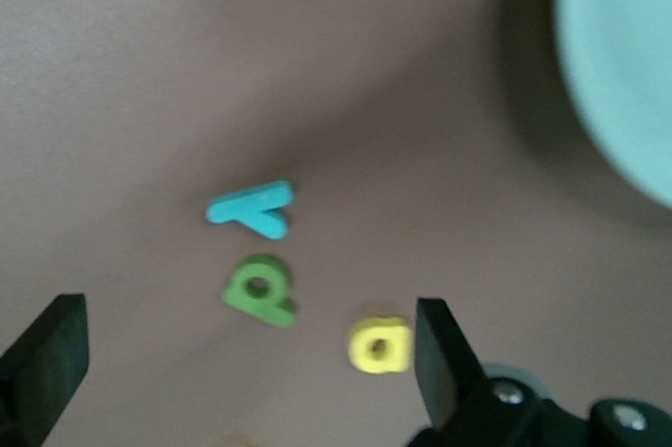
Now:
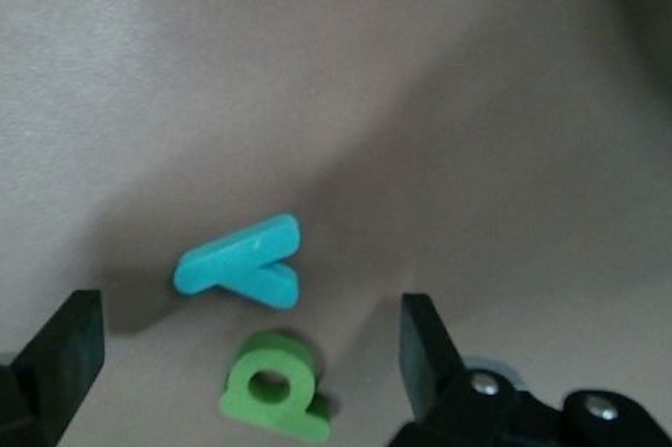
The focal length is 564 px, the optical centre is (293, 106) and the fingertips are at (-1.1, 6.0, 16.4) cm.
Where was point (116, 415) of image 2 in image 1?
[154, 297]
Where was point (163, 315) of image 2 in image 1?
[196, 233]
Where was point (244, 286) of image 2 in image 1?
[250, 222]
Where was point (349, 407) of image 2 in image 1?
[307, 308]
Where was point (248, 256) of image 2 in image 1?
[255, 204]
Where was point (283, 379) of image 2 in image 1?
[266, 285]
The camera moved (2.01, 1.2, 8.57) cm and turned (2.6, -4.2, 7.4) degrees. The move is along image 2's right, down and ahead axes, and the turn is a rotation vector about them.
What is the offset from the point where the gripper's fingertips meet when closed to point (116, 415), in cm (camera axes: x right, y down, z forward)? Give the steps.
In image 1: (154, 297)
Lens distortion: small
Corrected for the turn = (154, 297) rotated by (-2.6, 4.2, -7.4) degrees = (222, 337)
Parallax in x = 222 - 116 = 106 px
Pixels from centre = 222 - 293 = -71 px
Depth = (focal length * move right - pixels from centre * move ahead) / parallax = (564 * 2.01 - (-71) * 8.57) / 106 = (1133.64 - (-608.47)) / 106 = 1742.11 / 106 = 16.4 cm
Right of the camera = (x - centre x) * depth / focal length = (116 - 293) * 16.4 / 564 = -5.1 cm
Down from the camera = (y - centre y) * depth / focal length = (415 - 106) * 16.4 / 564 = 9.0 cm
Offset = (right, down, depth) - fingertips = (-5.1, 9.0, 16.4) - (-1.1, 6.0, 16.4) = (-4.0, 3.0, 0.0) cm
Is that point where the fingertips would close? no
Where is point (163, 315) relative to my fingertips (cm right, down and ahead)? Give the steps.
In image 1: (196, 233)
Lens distortion: small
Corrected for the turn = (196, 233) rotated by (-2.6, 4.2, -7.4) degrees = (256, 268)
Parallax in x = 256 - 163 = 93 px
Pixels from centre = 256 - 293 = -37 px
Depth = (focal length * move right - pixels from centre * move ahead) / parallax = (564 * 2.01 - (-37) * 8.57) / 93 = (1133.64 - (-317.09)) / 93 = 1450.73 / 93 = 15.6 cm
Right of the camera = (x - centre x) * depth / focal length = (163 - 293) * 15.6 / 564 = -3.6 cm
Down from the camera = (y - centre y) * depth / focal length = (315 - 106) * 15.6 / 564 = 5.8 cm
Offset = (right, down, depth) - fingertips = (-3.6, 5.8, 15.6) - (-1.1, 6.0, 16.4) = (-2.5, -0.2, -0.8) cm
Is that point where the fingertips would close? maybe
